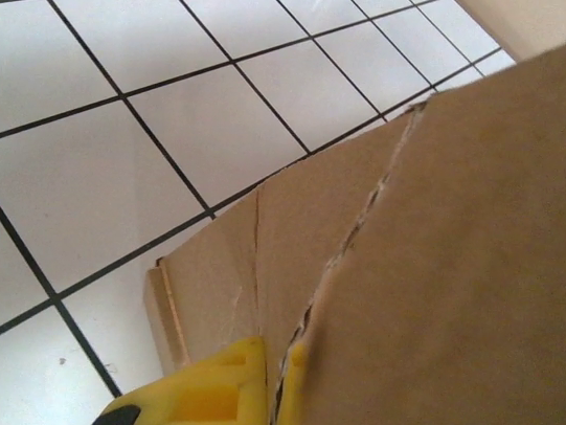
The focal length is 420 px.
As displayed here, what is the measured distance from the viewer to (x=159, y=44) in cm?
30.7

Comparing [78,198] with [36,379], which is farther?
[78,198]

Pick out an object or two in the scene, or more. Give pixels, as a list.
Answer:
- box (451, 272)

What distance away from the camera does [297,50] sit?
1.222 ft

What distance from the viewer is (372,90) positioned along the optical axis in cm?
39.1

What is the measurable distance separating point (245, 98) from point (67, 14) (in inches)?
5.50

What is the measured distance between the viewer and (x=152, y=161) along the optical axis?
0.258 metres

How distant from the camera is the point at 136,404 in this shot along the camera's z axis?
0.064 metres

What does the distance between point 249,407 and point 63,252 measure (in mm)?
184

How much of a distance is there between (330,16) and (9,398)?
1.345 feet

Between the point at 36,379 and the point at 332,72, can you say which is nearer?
the point at 36,379

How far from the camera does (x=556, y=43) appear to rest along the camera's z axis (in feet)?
1.796

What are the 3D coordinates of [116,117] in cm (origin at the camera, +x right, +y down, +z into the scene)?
(-10.8, -6.1, 26.2)

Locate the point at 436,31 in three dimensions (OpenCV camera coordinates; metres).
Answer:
(0.183, -0.216, 0.501)

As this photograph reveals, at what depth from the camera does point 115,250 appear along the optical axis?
0.223 meters

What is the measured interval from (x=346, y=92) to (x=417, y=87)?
9.7 centimetres

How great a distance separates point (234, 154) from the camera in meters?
0.289

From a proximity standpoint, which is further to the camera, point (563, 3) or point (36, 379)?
point (563, 3)
